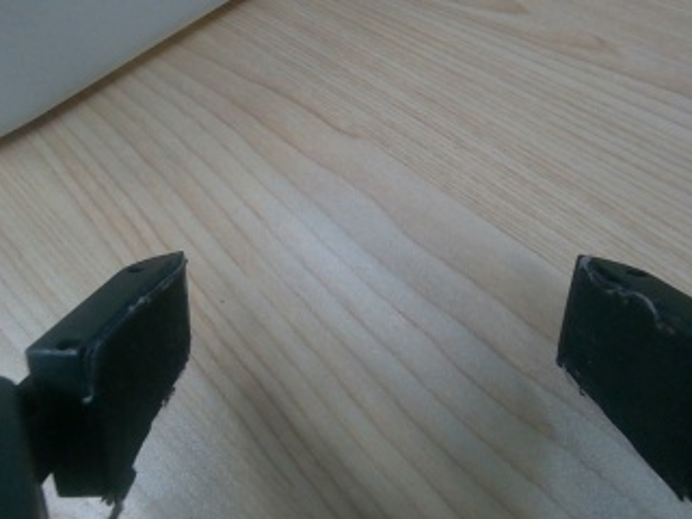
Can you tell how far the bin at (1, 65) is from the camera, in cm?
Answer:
14.1 centimetres
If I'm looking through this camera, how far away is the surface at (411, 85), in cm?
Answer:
16.8 centimetres
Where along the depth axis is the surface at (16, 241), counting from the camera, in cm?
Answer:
13.8 centimetres
